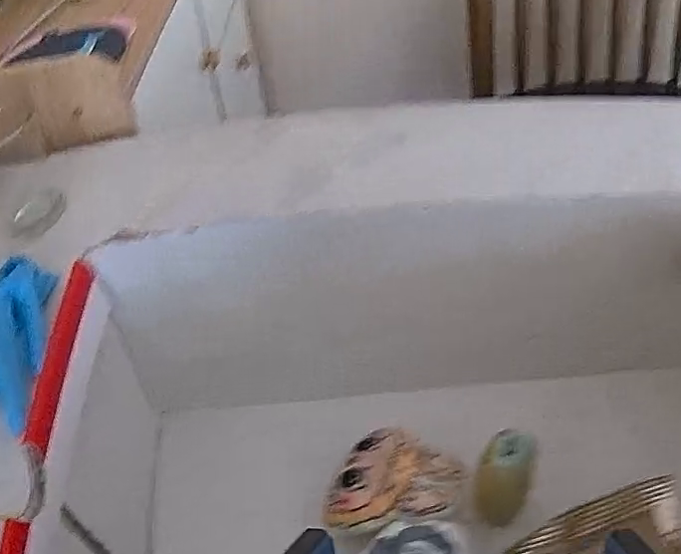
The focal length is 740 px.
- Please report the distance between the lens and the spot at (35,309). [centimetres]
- 41.7 cm from the camera.
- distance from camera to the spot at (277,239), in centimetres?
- Its depth is about 30.1 cm.
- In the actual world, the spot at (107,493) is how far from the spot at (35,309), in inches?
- Close to 6.7 in.
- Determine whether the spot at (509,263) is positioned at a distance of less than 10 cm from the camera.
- No.
